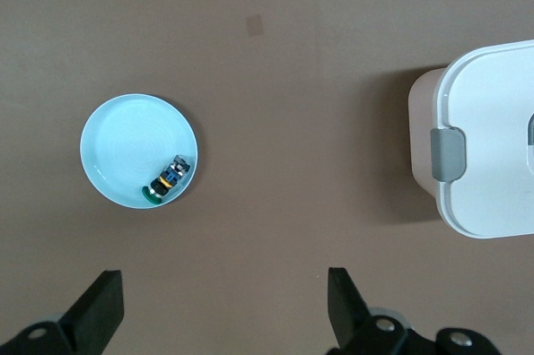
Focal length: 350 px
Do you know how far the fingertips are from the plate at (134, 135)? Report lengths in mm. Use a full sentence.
The Euclidean distance from the gripper fingertips to the plate is 439 millimeters.
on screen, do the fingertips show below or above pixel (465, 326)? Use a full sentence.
In the 2D image, the fingertips are above pixel (465, 326).
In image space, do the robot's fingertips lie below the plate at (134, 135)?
Yes.
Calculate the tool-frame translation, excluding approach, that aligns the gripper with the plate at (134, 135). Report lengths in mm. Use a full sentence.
To line the gripper up with the plate at (134, 135) in its own frame, it should move 176 millimeters left and 40 millimeters up.
